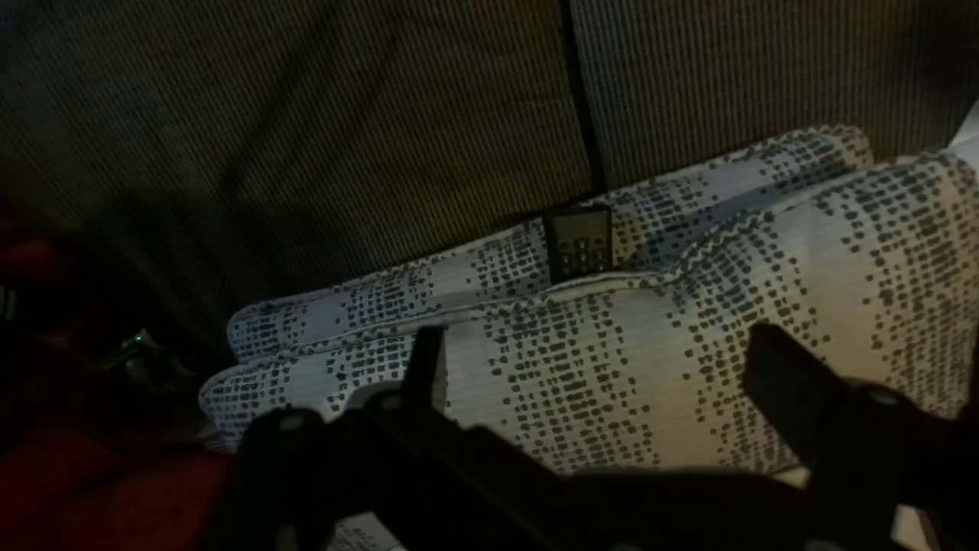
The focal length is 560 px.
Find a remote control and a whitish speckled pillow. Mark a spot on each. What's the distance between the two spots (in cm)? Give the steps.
Remote control: pixel (578, 241), depth ≈ 42.2 cm
Whitish speckled pillow: pixel (566, 375), depth ≈ 35.5 cm
Difference in the image plane ≈ 9.1 cm
Depth difference = 42.2 - 35.5 = 6.7 cm
Straight-line distance = sqrt(difference in the image plane^2 + depth difference^2) = sqrt(9.1^2 + 6.7^2) = 11.3 cm
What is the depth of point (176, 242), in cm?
51.7
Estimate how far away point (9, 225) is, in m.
0.496
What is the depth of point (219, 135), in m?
0.468
